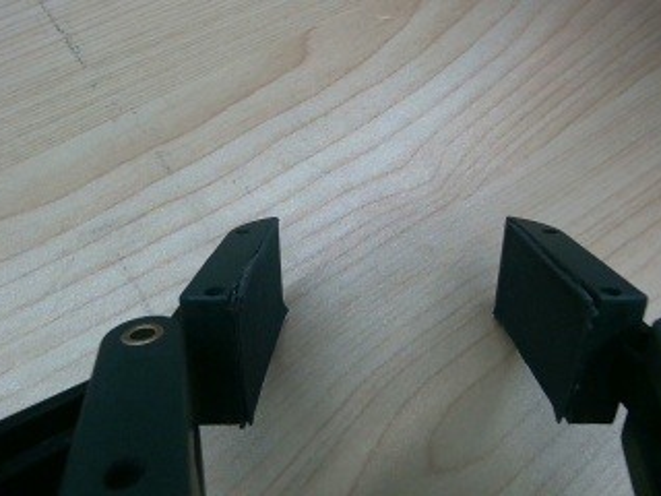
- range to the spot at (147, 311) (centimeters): 11.2
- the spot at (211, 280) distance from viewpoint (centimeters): 7.4
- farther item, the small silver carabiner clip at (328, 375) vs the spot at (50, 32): Not in this picture.
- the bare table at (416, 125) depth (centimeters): 13.7
